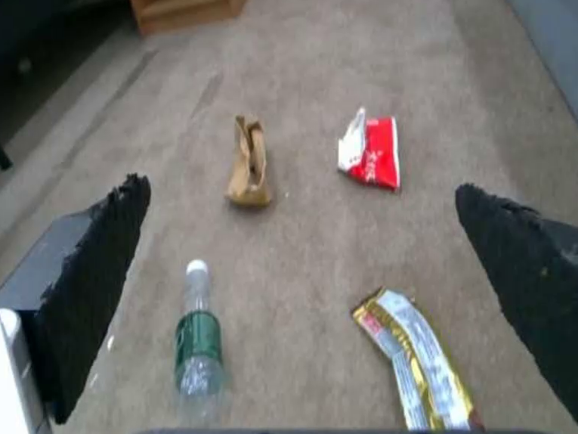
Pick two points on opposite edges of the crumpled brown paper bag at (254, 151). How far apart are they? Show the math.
Real size ≈ 15.2 cm
Edges: (247, 207), (258, 120)
Apparent size = √((258 - 247)² + (207 - 120)²) = 88 px
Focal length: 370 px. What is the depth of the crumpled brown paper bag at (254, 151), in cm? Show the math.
Depth = focal length · real size / apparent size = 370 · 15.2 / 88 = 63.9 cm
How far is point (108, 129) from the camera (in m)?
1.00
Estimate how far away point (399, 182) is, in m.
0.59
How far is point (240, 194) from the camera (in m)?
0.62
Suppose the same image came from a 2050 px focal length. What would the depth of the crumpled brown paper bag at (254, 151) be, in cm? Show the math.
Depth = focal length · real size / apparent size = 2050 · 15.2 / 88 = 354.1 cm
